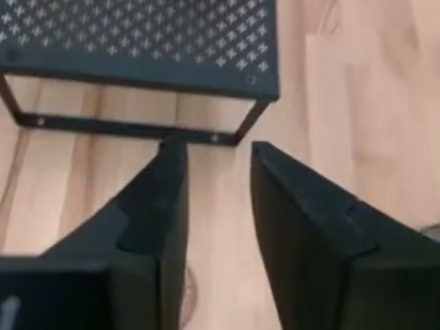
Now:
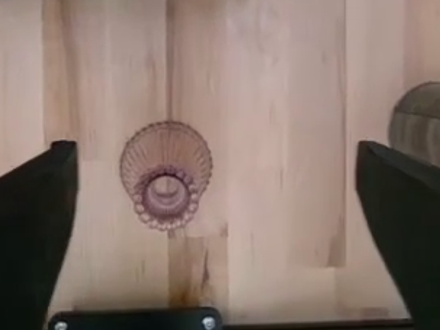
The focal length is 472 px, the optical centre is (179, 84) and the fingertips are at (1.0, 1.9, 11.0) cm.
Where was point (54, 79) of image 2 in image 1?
[72, 206]
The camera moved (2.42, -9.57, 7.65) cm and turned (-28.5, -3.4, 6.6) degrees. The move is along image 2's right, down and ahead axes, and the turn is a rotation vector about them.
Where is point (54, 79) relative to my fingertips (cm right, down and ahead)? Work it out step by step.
Same point in image 1: (72, 206)
Lens distortion: small
Without the rotation = (72, 206) rotated by (28.5, 3.4, -6.6) degrees = (103, -23)
Disparity in y = -23 - 79 = -102 px
Pixels from centre = -23 - 84 = -107 px
Depth = (focal length × move down - pixels from centre × move ahead) / disparity = (472 × (-9.57) - (-107) × 7.65) / (-102) = (-4517.04 - (-818.55)) / (-102) = -3698.49 / (-102) = 36.3 cm
Right of the camera = (x - centre x) × depth / focal length = (54 - 179) × 36.3 / 472 = -9.6 cm
Down from the camera = (y - centre y) × depth / focal length = (79 - 84) × 36.3 / 472 = -0.4 cm
Offset = (right, down, depth) - fingertips = (-9.6, -0.4, 36.3) - (1.0, 1.9, 11.0) = (-10.6, -2.3, 25.3) cm
Would the fingertips close on that exact spot? no
